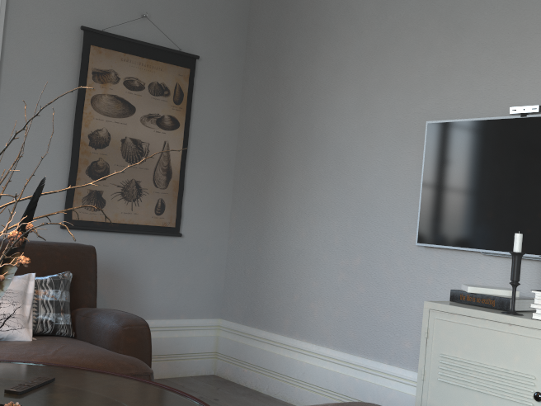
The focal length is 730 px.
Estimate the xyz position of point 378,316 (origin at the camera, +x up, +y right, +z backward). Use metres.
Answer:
(-0.58, 0.56, -3.76)

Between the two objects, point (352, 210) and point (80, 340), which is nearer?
point (80, 340)

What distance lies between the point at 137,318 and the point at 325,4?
2191 millimetres

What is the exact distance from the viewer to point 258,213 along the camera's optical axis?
4.59 m

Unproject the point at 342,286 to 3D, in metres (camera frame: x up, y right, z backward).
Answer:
(-0.45, 0.39, -3.97)

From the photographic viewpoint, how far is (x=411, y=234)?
365 centimetres

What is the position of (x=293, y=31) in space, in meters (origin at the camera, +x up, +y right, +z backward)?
(1.05, 0.14, -4.49)

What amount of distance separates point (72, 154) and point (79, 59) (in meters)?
0.54

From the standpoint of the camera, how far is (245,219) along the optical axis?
4.69 metres

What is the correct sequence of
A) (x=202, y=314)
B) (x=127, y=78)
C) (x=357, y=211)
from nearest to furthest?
(x=357, y=211)
(x=127, y=78)
(x=202, y=314)

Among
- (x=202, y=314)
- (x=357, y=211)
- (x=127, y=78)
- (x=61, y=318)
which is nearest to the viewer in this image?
(x=61, y=318)

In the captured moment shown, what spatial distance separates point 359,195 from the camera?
394cm

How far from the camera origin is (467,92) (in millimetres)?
3462

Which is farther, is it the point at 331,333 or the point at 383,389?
the point at 331,333

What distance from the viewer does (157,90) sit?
439 centimetres

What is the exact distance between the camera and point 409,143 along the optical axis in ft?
12.1

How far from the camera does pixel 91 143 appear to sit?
163 inches

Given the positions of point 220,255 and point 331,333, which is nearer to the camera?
point 331,333

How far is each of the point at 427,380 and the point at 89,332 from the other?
4.80ft

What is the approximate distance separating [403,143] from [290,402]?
1.60m

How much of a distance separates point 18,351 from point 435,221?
76.6 inches

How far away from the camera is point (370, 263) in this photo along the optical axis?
12.6 ft

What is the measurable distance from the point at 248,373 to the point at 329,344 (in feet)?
2.26
